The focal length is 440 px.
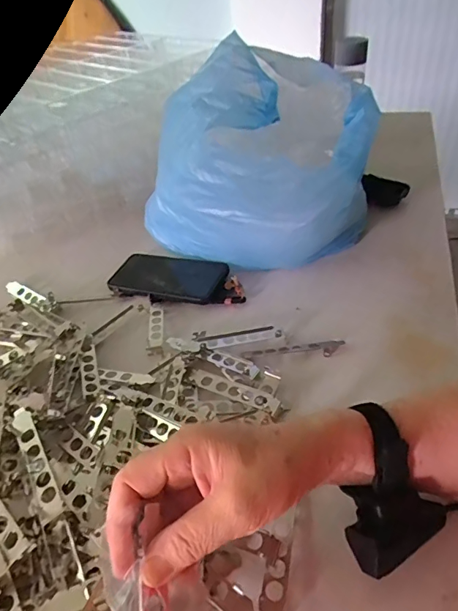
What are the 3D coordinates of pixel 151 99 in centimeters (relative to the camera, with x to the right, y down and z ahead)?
(-12.1, -32.2, 69.1)

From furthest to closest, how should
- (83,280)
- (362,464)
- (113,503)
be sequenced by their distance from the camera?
(83,280) > (362,464) > (113,503)

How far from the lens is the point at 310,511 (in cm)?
36.7

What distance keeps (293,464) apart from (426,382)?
0.789 feet

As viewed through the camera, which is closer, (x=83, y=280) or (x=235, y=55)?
(x=235, y=55)

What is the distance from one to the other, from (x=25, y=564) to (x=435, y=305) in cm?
47.9

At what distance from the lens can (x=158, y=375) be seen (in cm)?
49.2

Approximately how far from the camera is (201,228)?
0.553m

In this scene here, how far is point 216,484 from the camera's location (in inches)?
10.37

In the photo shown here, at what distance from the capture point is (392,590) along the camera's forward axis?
325mm

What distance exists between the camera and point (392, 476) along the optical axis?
30.3cm

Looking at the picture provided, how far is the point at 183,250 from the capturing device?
0.629 m

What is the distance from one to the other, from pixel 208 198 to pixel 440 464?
344mm

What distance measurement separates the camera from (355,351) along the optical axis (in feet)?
1.612

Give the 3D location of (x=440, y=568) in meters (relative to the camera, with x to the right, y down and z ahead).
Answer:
(0.157, 0.195, 0.327)

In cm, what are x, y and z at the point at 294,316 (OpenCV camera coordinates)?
(8.0, 1.4, 53.9)

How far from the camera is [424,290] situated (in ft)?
1.718

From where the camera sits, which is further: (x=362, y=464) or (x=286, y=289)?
(x=286, y=289)

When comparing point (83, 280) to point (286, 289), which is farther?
point (83, 280)

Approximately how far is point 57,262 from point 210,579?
564 millimetres

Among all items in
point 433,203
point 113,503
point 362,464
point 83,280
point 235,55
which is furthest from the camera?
point 83,280

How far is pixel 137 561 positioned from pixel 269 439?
10.2 centimetres

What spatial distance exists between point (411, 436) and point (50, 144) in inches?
23.80
